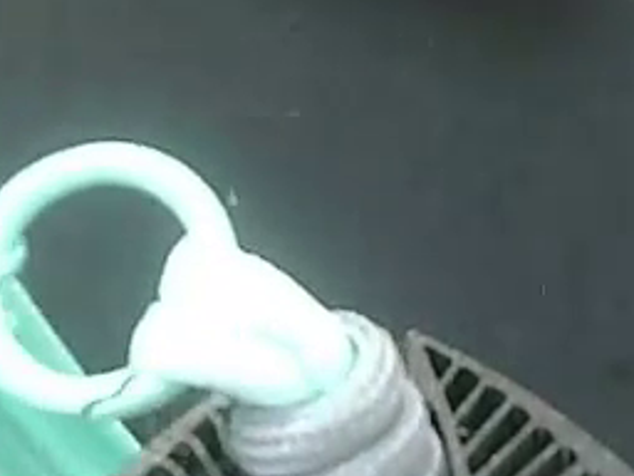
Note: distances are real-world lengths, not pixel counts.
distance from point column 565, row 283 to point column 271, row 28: 0.153m
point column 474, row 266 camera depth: 0.372m
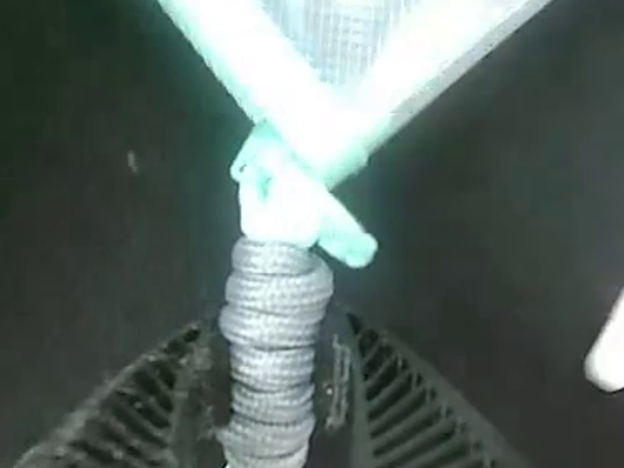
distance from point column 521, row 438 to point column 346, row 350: 0.093m
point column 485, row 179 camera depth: 0.184m
